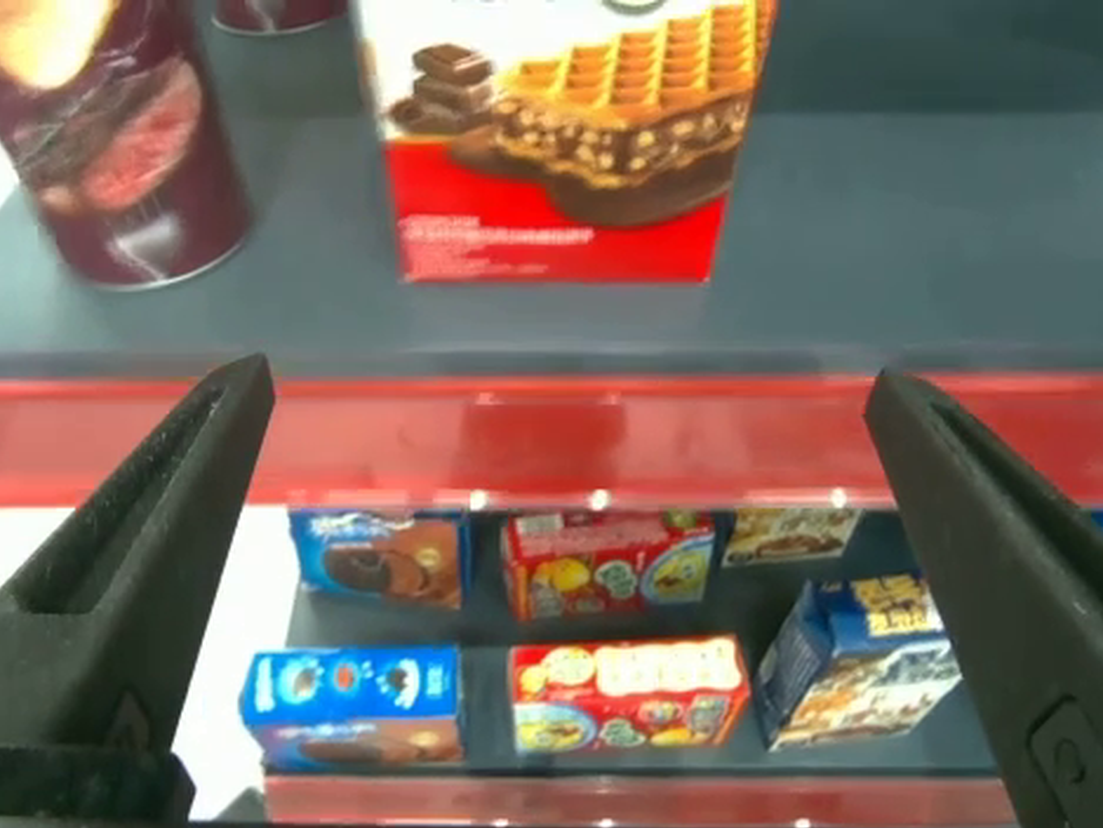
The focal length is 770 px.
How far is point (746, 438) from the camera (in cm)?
22.7
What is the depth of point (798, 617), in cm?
45.7
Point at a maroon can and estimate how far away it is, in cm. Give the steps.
Position in the image: (109, 142)
Opposite edges: (12, 159), (195, 58)
Apparent span = sqrt((195 - 12)^2 + (159 - 58)^2) = 209 px
Actual span: about 5.9 cm
Distance from the camera = focal length * actual span / apparent span = 770 * 5.9 / 209 = 21.7 cm
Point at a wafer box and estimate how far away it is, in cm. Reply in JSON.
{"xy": [570, 142], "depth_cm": 20.7}
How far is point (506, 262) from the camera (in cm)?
23.6
